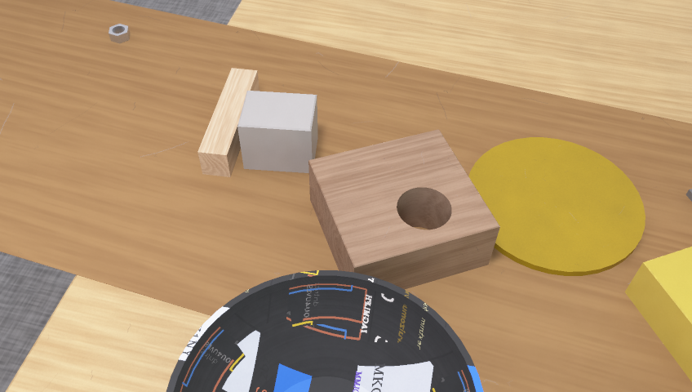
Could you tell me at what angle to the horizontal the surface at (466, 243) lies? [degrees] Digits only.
90
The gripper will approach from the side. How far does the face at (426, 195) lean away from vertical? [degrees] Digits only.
0
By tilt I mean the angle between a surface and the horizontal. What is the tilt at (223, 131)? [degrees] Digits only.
0
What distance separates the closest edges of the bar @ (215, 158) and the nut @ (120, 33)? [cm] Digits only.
9.6
